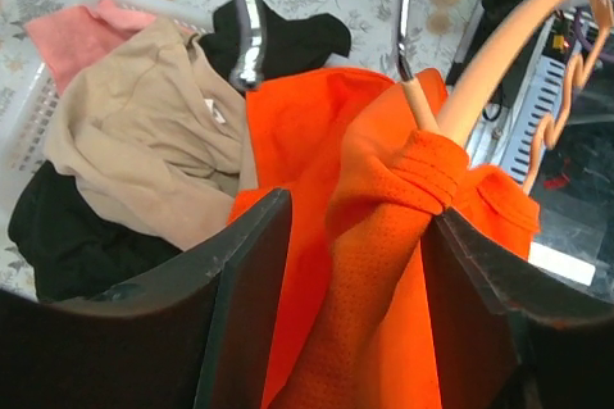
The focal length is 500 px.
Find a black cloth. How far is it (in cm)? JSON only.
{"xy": [81, 254], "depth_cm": 42.6}
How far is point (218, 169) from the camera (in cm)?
46.9
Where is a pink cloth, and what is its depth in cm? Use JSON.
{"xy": [74, 36], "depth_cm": 52.4}
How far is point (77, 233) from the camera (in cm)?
42.5
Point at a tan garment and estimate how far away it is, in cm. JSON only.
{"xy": [135, 130], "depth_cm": 45.9}
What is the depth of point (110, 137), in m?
0.408
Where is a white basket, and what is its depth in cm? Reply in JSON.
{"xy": [16, 158], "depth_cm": 50.6}
